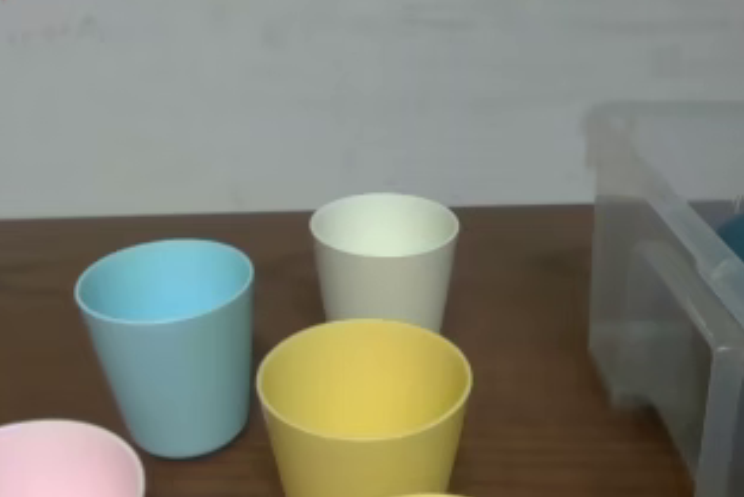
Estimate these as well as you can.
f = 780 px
[request] If the light blue cup at (167, 293) were pushed sideways until it fit snugly against the yellow cup at (362, 381), which way would it travel in the photo, left or right?
[reply] right
[request] Which has less clearance from the photo's bottom edge, the yellow cup at (362, 381) or the pink cup at (29, 488)?
[reply] the pink cup
[request] Which way, right or left in the camera's view, would the pink cup at (29, 488) move if kicked on the side turned away from the light blue cup at (167, 293)?
[reply] right
[request] A tight bounding box around the yellow cup at (362, 381) must grow to also include the pink cup at (29, 488). Which side edge has to be pushed outward, the right or left one?
[reply] left
